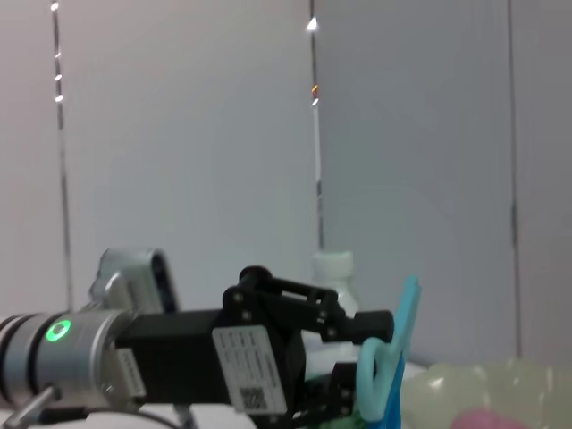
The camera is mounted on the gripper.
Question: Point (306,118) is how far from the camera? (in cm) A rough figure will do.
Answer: 92 cm

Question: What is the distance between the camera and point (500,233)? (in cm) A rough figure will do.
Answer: 60 cm

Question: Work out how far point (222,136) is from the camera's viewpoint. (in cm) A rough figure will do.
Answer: 85 cm

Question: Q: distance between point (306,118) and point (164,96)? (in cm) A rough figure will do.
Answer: 24 cm

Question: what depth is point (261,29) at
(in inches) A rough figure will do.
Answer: 35 in

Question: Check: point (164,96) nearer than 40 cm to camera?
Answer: No

